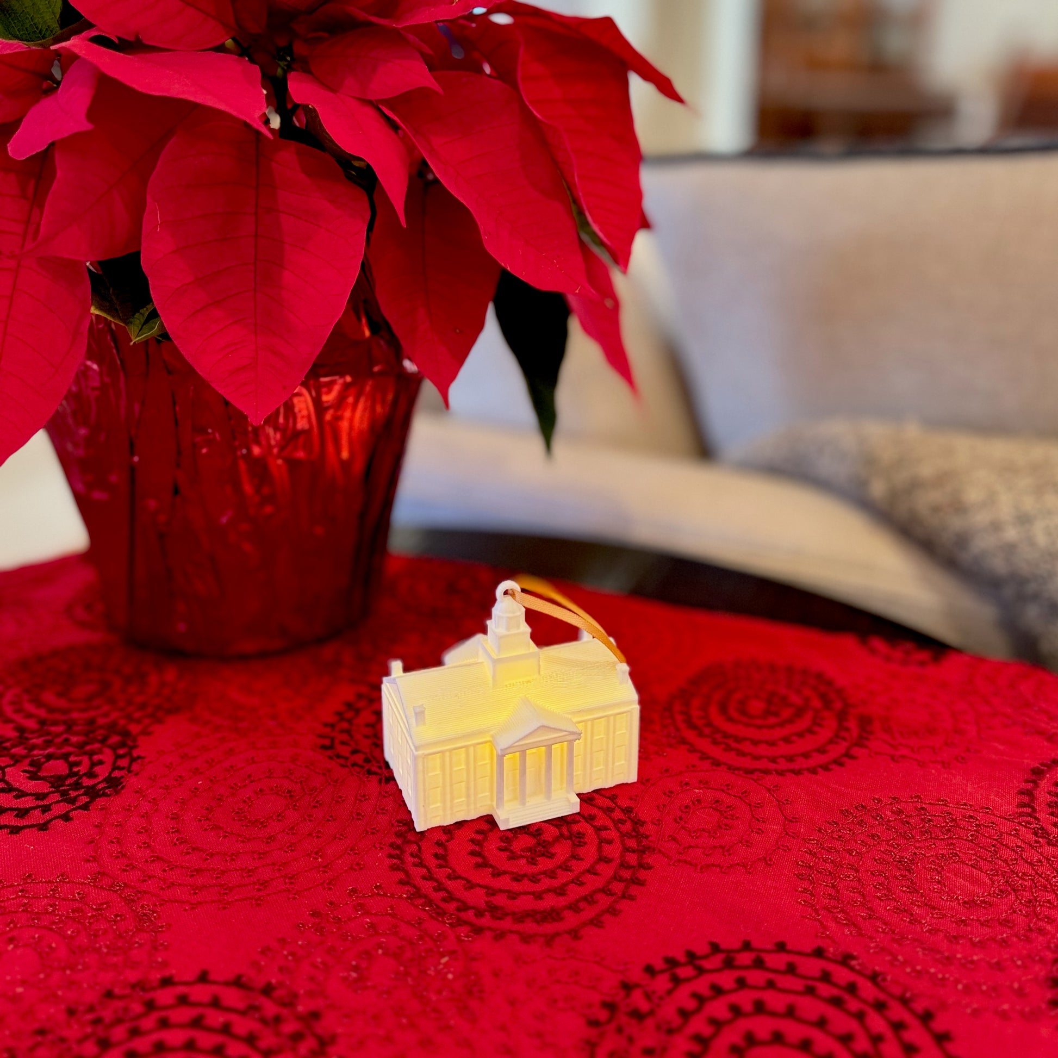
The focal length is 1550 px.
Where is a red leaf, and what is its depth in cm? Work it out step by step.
Location: (250, 256)
Edges: (237, 123), (262, 419)
Size in the image = sqrt((262 - 237)^2 + (419 - 123)^2) = 297 px
True size: about 10.1 cm
Depth = focal length * true size / size in the image = 1550 * 10.1 / 297 = 52.7 cm
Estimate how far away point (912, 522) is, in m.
0.898
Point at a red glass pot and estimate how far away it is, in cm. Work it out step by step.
Location: (235, 488)
Edges: (86, 523), (403, 450)
Size in the image = sqrt((403 - 86)^2 + (523 - 450)^2) = 325 px
True size: about 13.3 cm
Depth = focal length * true size / size in the image = 1550 * 13.3 / 325 = 63.4 cm
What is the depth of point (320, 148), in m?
0.551
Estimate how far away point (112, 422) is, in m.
0.613
